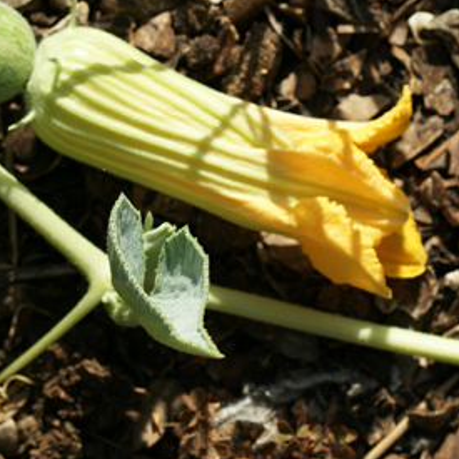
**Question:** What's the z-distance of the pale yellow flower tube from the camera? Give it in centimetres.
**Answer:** 29.7

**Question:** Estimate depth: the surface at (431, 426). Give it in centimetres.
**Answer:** 32.5

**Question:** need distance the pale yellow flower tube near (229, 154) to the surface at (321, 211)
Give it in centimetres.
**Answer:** 2.5

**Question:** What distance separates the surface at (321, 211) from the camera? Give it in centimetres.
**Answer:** 28.9

